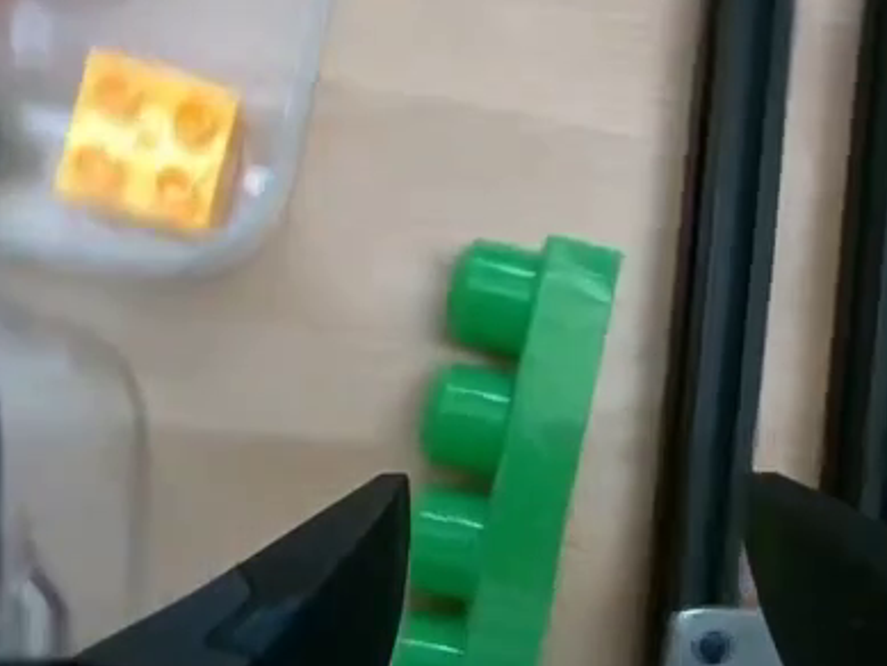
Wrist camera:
Starting a slow upward pan at the bottom of the picture, which would a viewer see before the other: the green four-stud block at (507,416) or the yellow block at (147,165)? Return JSON.
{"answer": "the green four-stud block"}
If one sentence says the yellow block at (147,165) is not left of centre and another says the yellow block at (147,165) is not right of centre, which sentence is correct, the first or the second? Return JSON.
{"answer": "the second"}
In the camera's view, shifting the gripper which way, left or right, would widen the sideways gap to the yellow block at (147,165)? Return JSON.
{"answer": "right"}
Suppose the photo is turned upside down. Does the yellow block at (147,165) end up nearer the bottom than the green four-stud block at (507,416)? Return JSON.
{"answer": "yes"}
